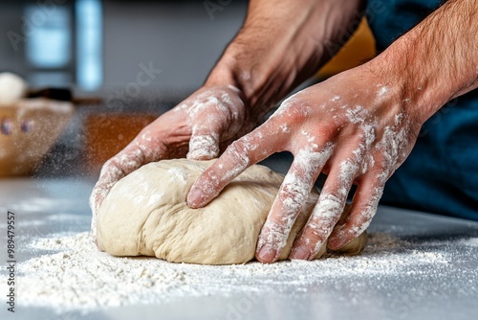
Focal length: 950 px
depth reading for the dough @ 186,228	30 in
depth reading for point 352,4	43 in
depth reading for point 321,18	43 in
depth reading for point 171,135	35 in
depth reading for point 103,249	31 in
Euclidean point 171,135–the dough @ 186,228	6 in
